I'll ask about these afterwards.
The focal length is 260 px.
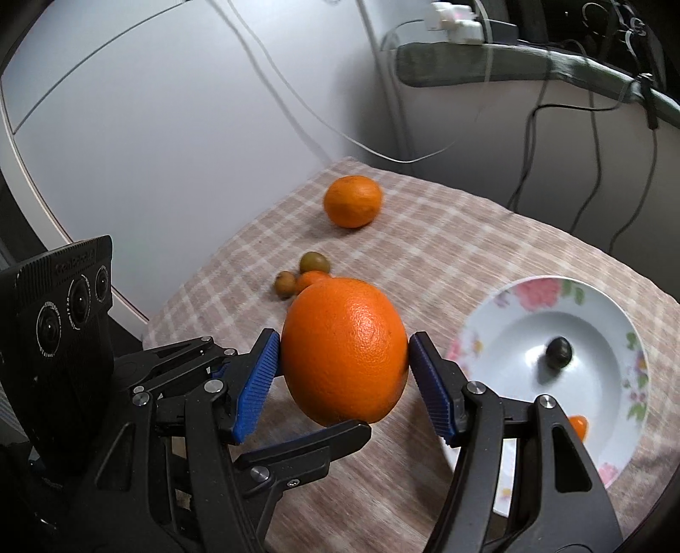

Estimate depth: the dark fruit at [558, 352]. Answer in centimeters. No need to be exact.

13cm.

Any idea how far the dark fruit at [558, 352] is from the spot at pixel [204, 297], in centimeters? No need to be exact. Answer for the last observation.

38cm.

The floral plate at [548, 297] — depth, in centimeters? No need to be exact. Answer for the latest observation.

16cm.

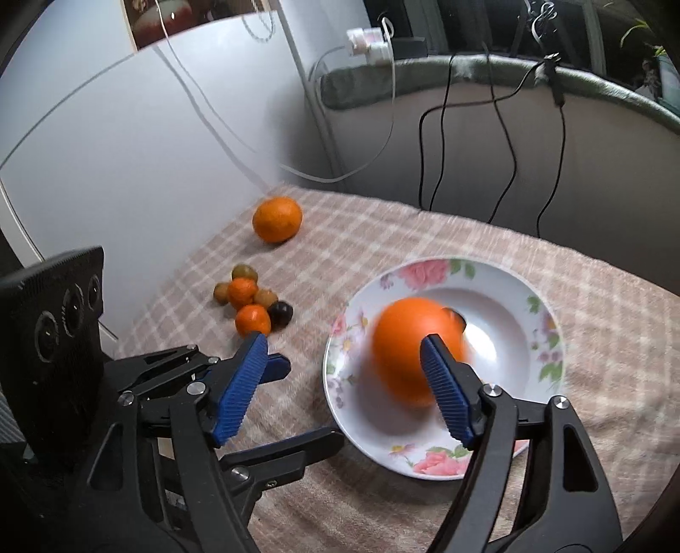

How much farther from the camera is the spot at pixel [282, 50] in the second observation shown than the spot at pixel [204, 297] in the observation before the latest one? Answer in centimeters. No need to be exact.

9cm.

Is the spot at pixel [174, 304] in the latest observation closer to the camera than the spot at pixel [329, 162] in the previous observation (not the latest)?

Yes.

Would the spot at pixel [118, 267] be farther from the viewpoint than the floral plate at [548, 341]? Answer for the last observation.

Yes.

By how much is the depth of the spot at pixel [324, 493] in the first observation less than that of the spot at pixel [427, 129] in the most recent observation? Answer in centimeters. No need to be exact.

25cm.

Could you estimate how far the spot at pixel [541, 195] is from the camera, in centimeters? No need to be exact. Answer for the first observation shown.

32cm.

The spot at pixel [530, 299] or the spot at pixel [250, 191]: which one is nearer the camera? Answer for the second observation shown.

The spot at pixel [530, 299].

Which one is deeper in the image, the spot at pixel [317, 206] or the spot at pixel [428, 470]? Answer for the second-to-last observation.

The spot at pixel [317, 206].

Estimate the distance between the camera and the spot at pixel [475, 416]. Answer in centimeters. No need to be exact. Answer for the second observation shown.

6cm.

